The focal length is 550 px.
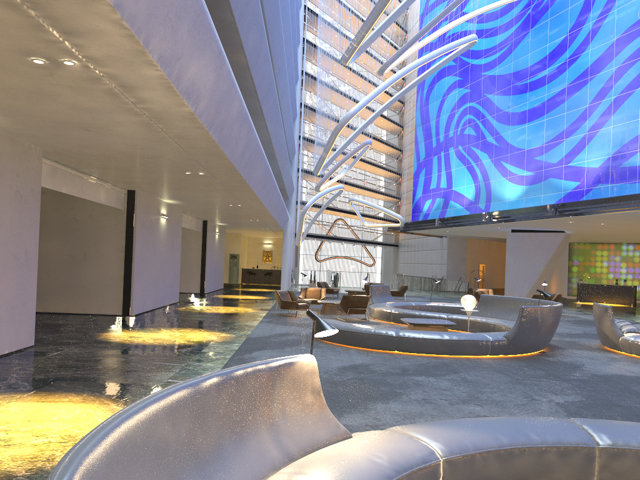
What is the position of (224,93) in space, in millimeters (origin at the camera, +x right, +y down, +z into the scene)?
(-1327, -2304, 7711)

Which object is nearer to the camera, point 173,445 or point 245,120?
point 173,445

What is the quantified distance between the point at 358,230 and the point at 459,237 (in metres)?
10.3

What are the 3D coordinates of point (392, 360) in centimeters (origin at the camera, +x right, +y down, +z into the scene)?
(125, 177, 959)

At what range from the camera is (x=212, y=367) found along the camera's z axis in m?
8.45

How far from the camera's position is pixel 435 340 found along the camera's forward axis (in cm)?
1019

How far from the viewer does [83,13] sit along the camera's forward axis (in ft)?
13.7

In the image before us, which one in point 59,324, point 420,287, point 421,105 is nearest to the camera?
point 59,324

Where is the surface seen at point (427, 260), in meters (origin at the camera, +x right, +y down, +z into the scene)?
(9.80, 0.13, 50.65)

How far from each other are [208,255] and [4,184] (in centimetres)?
1767

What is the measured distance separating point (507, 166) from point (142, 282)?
22.3 meters

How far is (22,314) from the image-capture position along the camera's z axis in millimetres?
9244

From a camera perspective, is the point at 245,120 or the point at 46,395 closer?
the point at 46,395

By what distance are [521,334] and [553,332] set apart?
4.09ft

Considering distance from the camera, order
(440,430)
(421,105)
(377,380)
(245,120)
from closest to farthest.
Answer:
1. (440,430)
2. (377,380)
3. (245,120)
4. (421,105)

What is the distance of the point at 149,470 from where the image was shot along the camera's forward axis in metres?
2.34

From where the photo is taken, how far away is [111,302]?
49.5 ft

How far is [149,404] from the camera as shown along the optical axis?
98.5 inches

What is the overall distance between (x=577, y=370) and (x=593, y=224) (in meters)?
21.0

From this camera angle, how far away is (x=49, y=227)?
49.4ft

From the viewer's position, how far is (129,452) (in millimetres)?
2201

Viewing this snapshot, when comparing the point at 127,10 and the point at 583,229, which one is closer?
the point at 127,10

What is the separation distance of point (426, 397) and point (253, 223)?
20.8 m
